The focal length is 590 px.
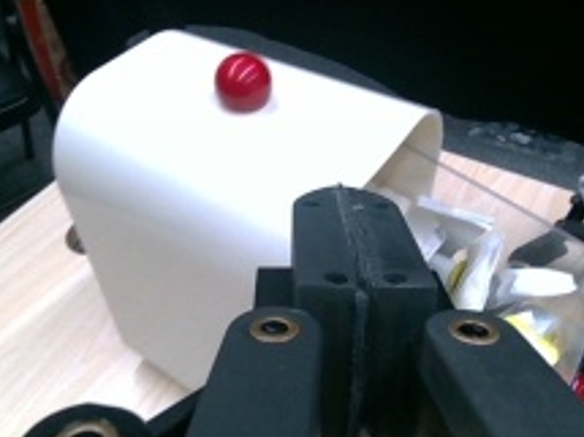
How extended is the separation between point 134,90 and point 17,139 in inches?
63.87

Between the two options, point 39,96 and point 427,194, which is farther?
point 39,96

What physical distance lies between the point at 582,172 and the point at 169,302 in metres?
1.322

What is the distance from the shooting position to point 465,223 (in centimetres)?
30.8

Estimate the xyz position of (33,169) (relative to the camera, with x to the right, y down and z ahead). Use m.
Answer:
(-0.713, -0.135, 1.624)

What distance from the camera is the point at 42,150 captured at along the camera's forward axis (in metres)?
1.679

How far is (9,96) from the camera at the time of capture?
3.674 ft

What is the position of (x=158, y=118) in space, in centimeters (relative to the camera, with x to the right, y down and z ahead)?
(-6.0, -4.6, 26.7)

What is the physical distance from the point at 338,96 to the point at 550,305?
5.60 inches

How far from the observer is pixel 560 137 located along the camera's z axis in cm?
138.3

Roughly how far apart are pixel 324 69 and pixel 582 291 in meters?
1.413

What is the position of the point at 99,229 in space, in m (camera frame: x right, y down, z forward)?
(-0.100, 0.006, 0.306)

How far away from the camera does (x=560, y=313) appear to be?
279 millimetres

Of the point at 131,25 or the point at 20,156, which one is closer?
the point at 20,156

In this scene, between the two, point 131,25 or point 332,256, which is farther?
point 131,25

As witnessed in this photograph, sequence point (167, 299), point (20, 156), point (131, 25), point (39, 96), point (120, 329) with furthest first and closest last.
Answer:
1. point (131, 25)
2. point (20, 156)
3. point (39, 96)
4. point (120, 329)
5. point (167, 299)

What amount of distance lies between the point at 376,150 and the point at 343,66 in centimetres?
139.9

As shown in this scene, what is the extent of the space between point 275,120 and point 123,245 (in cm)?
10.6

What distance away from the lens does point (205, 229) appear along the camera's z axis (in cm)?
25.1

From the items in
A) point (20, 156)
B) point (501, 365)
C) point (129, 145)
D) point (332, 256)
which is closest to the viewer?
point (501, 365)

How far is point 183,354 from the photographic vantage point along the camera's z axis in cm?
35.0

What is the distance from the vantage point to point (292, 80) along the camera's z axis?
0.924 feet

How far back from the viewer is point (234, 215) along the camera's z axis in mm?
242
